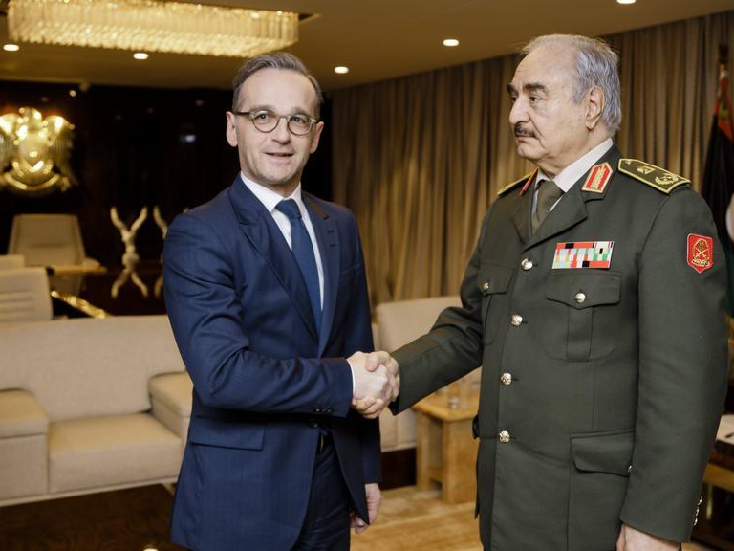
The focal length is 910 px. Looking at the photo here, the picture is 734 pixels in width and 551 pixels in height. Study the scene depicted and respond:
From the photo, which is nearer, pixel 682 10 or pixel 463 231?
pixel 682 10

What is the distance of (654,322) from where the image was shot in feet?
5.20

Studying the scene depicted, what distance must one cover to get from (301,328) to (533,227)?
0.51m

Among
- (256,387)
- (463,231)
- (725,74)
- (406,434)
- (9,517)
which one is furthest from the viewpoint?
(463,231)

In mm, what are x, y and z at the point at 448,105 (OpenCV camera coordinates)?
(755, -1568, 8362)

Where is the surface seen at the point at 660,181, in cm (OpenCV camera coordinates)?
(55, -18, 169)

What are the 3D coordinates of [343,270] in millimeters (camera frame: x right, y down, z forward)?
(-48, -11, 1887)

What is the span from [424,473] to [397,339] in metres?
0.73

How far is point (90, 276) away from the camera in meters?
7.57

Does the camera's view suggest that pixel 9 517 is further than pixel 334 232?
Yes

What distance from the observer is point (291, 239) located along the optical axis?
71.9 inches

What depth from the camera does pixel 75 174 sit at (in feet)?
34.6

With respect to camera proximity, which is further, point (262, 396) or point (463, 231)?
point (463, 231)

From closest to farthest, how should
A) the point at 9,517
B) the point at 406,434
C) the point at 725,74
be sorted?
1. the point at 9,517
2. the point at 406,434
3. the point at 725,74

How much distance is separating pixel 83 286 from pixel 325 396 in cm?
610

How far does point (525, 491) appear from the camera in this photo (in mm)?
1748

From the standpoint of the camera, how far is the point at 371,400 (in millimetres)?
1830

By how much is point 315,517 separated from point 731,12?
16.2 feet

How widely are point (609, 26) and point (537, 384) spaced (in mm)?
4898

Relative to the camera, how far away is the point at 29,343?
4.30 m

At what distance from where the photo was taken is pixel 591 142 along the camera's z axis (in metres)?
1.78

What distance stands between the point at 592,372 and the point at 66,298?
5.58 m

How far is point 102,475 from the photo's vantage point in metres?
3.86
